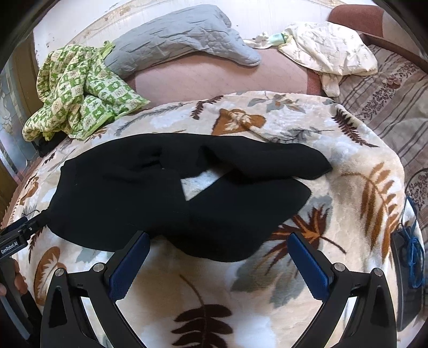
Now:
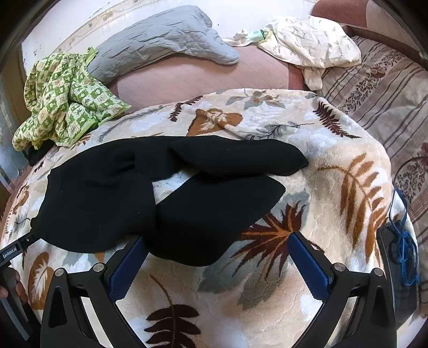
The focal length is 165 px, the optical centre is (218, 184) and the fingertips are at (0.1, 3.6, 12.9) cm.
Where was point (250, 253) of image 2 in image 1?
[281, 253]
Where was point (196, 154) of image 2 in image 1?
[233, 154]
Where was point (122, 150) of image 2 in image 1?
[150, 145]
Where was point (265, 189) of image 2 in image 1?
[293, 192]
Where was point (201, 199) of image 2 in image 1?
[234, 198]
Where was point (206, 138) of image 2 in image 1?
[235, 138]
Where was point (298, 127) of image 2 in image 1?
[320, 133]
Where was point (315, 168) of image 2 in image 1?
[339, 174]
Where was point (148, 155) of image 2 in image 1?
[176, 152]
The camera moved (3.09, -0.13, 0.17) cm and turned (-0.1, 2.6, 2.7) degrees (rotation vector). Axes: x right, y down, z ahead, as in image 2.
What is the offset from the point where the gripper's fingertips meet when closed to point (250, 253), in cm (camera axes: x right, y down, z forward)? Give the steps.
Match in image 1: (281, 253)
Lens distortion: too large to triangulate
Depth by eye ≈ 15.9 cm
Right of the camera ≈ 3.3 cm
Down from the camera ≈ 7.2 cm
Offset = (right, down, depth) - fingertips = (3.3, 7.2, 15.9) - (0.1, 3.6, 12.9) = (3.2, 3.6, 3.0) cm
Between the fingers? no
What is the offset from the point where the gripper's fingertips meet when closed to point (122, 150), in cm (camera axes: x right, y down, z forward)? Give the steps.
Match in image 1: (150, 145)
Lens distortion: too large to triangulate
Depth by eye ≈ 24.5 cm
Right of the camera ≈ -16.4 cm
Down from the camera ≈ -5.9 cm
Offset = (right, down, depth) - fingertips = (-16.4, -5.9, 24.5) - (0.1, 3.6, 12.9) = (-16.5, -9.5, 11.6) cm
Between the fingers? no
